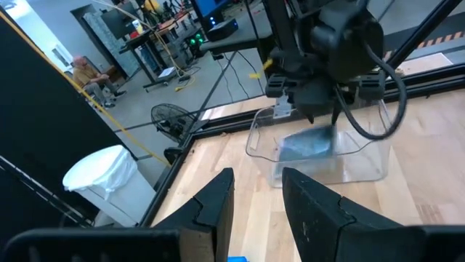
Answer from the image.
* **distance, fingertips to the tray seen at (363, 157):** 354 millimeters
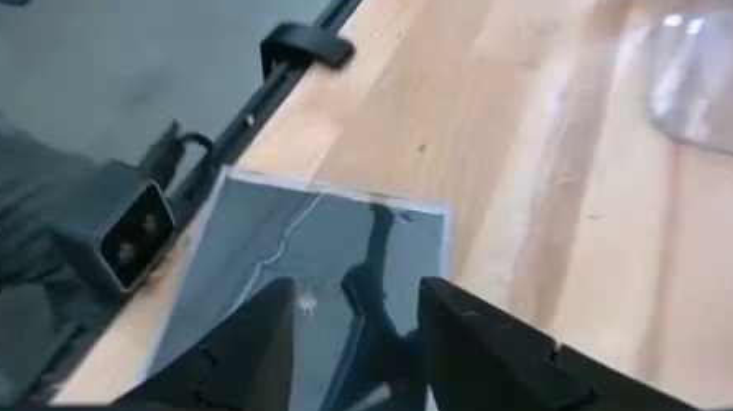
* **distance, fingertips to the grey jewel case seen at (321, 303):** 145 millimeters
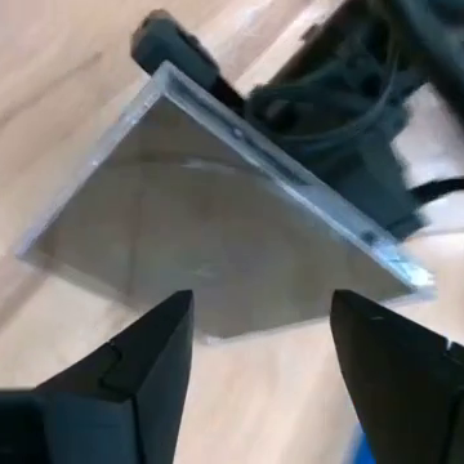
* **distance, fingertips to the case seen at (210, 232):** 61 millimeters
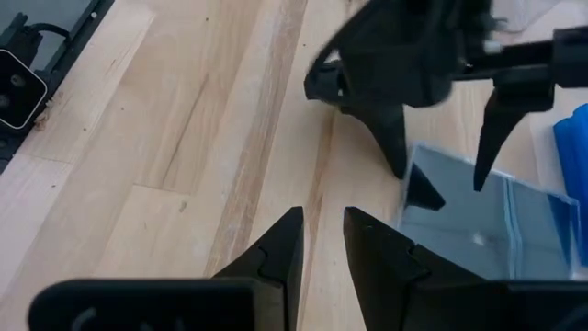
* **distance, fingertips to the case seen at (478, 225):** 182 millimeters
